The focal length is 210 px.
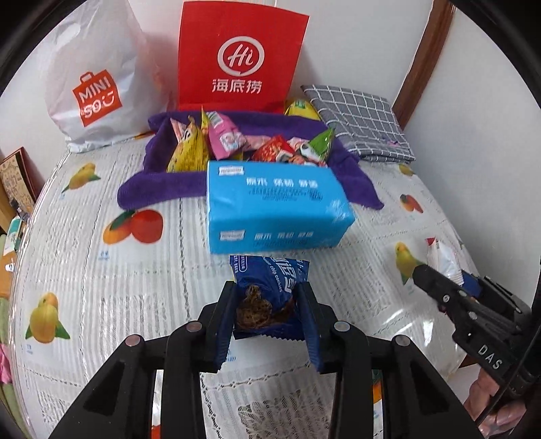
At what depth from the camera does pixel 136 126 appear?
0.298 meters

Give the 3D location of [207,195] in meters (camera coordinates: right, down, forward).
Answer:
(-0.057, -0.039, 0.193)

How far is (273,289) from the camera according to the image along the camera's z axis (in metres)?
0.113

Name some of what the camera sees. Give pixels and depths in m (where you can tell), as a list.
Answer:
- fruit-print tablecloth (85,257)
- blue cookie packet (271,287): 0.114 m
- blue tissue pack (274,206): 0.190 m
- purple towel (162,182): 0.222 m
- grey checked cloth (358,122): 0.440 m
- white Miniso bag (95,88)

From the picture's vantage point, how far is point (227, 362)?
0.152 meters

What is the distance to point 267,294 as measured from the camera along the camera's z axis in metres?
0.112

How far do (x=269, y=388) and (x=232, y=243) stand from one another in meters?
0.143

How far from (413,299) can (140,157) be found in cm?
46.6

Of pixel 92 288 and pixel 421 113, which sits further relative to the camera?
pixel 421 113

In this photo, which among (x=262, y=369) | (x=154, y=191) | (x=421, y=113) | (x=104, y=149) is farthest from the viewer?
(x=421, y=113)

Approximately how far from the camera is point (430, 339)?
0.191 meters

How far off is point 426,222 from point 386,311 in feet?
0.844

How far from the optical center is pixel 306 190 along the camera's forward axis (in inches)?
8.27

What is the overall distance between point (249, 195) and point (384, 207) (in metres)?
0.262

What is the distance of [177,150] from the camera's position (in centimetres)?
22.5

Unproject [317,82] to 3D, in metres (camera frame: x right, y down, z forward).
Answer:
(0.138, -0.416, 0.440)

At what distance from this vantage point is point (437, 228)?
33.5cm
